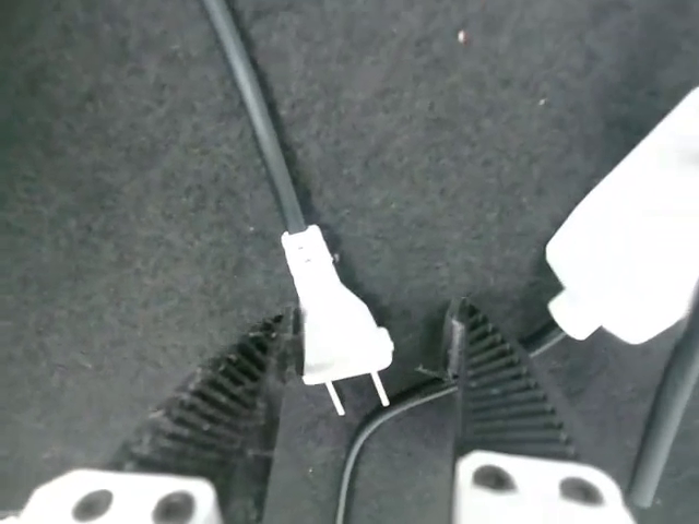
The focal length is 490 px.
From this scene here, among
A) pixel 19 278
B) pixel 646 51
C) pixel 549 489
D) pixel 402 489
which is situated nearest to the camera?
pixel 549 489

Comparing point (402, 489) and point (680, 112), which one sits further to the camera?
point (402, 489)

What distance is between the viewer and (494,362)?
0.103m

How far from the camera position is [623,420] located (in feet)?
0.486

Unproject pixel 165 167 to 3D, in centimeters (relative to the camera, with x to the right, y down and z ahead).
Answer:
(-4.1, -2.0, 11.6)

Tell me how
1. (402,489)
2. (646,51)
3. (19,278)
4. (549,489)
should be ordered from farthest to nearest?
(402,489)
(19,278)
(646,51)
(549,489)

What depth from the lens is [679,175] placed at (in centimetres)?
10.0

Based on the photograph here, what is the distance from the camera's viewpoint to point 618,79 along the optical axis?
107mm

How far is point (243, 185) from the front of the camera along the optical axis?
118 mm

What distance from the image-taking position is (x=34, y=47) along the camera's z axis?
10.5 centimetres

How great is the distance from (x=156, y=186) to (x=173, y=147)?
0.010 meters

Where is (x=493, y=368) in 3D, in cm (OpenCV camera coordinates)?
(3.1, 2.3, 10.2)

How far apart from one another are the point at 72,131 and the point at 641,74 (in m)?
0.126

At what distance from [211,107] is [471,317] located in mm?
77

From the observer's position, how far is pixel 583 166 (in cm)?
11.5

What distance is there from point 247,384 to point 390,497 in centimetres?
8.8

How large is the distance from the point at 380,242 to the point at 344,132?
1.13 inches

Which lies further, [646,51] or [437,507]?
[437,507]

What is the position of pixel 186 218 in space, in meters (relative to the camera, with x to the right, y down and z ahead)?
(-0.038, -0.009, 0.121)

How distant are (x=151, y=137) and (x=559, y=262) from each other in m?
0.100

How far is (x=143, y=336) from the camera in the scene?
0.446ft

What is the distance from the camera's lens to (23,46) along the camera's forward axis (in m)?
0.105

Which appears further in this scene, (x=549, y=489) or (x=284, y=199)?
(x=284, y=199)
